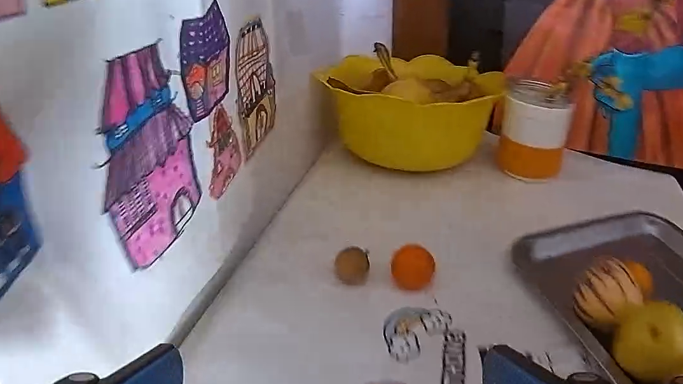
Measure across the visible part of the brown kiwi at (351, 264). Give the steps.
True span ≈ 2.9 cm
Endpoints: (351, 246), (351, 285)
Span in pixels = 285 − 246 = 39 px
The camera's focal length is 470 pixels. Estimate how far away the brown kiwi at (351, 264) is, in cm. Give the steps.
Depth = focal length × true span / span in pixels = 470 × 2.9 / 39 = 34.9 cm
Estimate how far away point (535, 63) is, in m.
0.756
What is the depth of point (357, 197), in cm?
46.4
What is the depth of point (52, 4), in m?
0.142
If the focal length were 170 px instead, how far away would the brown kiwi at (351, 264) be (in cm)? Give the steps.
Depth = focal length × true span / span in pixels = 170 × 2.9 / 39 = 12.6 cm
